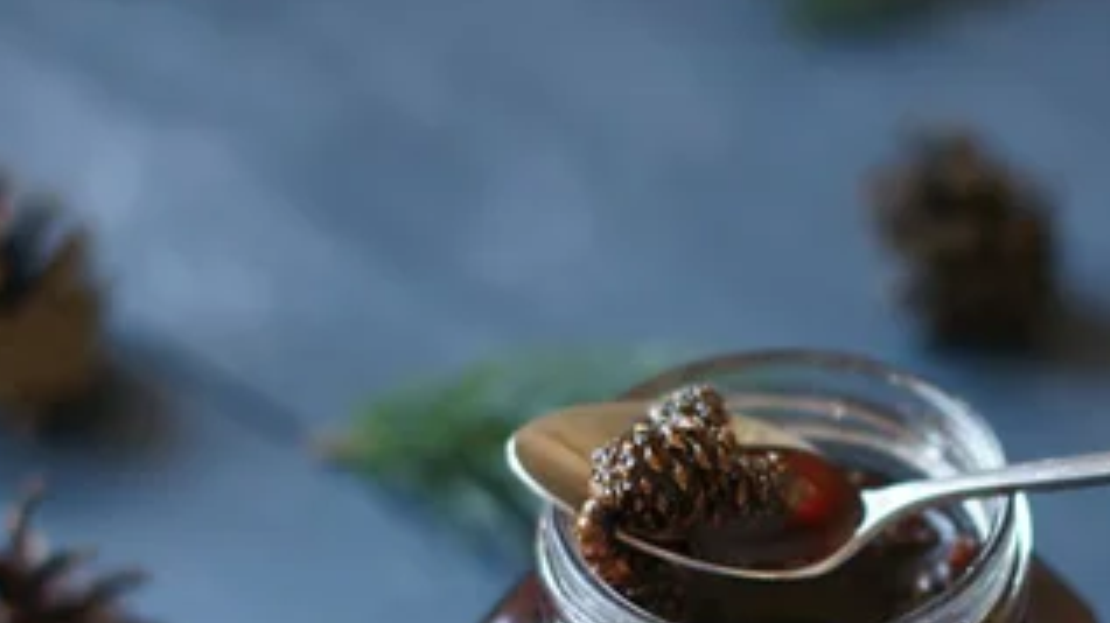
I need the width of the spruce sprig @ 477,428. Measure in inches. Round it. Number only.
1
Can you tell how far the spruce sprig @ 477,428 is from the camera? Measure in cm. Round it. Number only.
56
